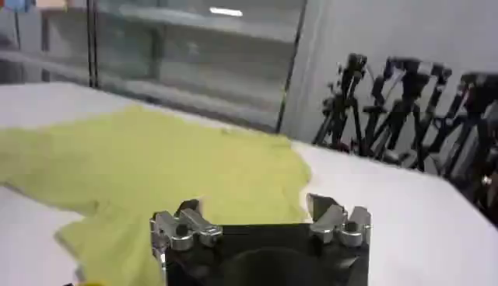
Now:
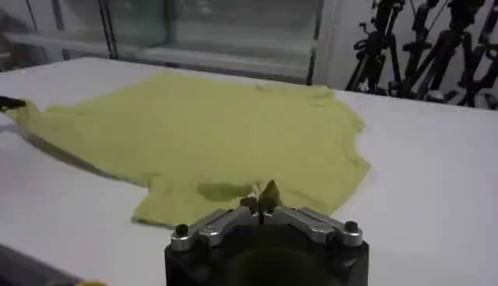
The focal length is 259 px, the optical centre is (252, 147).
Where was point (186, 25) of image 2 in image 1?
[171, 63]
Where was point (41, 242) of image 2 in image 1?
out of view
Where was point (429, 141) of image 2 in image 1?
[367, 197]
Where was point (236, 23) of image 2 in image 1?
[218, 69]
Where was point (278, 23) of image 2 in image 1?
[256, 74]
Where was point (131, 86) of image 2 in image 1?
[101, 116]
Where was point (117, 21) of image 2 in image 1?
[103, 52]
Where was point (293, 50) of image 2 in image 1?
[268, 99]
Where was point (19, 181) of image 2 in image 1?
out of view
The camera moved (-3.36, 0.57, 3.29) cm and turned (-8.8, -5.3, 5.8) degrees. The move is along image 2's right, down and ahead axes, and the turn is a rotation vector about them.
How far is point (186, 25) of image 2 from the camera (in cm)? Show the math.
Same point in image 1: (171, 63)
Lens distortion: small
Without the rotation = (171, 63) rotated by (8.8, 5.3, -5.8) degrees = (182, 27)
Disparity in x = 182 - 186 = -4 px, too small to triangulate
Depth by eye ~ 154.1 cm
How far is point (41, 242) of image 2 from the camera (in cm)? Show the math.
Same point in image 1: out of view, so can't triangulate
Depth by eye ~ 22.0 cm
